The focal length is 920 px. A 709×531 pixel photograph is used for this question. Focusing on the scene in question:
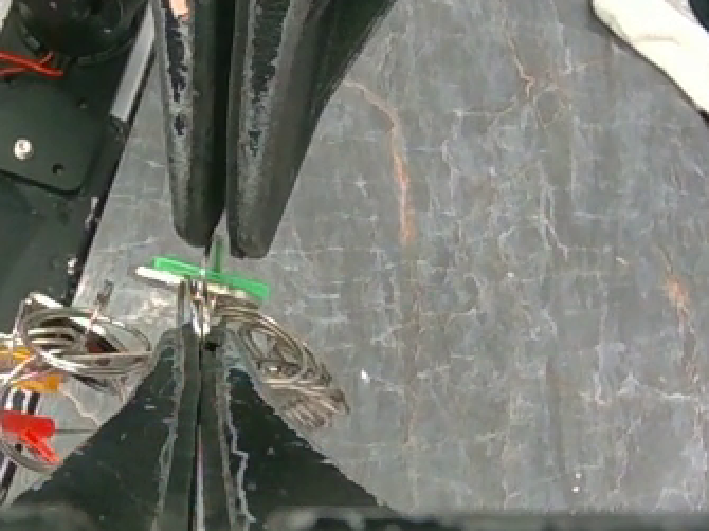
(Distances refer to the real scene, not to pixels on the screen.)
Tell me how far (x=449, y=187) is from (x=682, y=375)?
172mm

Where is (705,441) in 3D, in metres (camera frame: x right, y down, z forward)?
(0.195, 0.099, 0.555)

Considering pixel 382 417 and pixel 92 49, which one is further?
pixel 382 417

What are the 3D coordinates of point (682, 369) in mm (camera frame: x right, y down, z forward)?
(185, 59, 561)

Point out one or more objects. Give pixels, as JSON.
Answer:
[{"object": "green key", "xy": [216, 278]}, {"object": "keyring", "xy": [79, 337]}]

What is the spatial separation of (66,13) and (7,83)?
9.5cm

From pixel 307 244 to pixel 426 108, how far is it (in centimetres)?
11.3

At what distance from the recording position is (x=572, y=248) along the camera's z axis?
0.557 meters

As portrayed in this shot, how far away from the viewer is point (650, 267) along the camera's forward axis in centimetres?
57.0

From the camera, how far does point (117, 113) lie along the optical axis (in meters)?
0.486

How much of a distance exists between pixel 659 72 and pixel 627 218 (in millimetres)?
102

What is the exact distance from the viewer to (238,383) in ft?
0.390

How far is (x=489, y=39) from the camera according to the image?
573 millimetres

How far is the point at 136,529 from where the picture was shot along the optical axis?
72 millimetres

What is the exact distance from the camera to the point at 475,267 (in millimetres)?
535

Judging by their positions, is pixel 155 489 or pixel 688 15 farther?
pixel 688 15

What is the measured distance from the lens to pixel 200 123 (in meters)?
0.134

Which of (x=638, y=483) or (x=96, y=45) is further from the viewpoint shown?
(x=638, y=483)
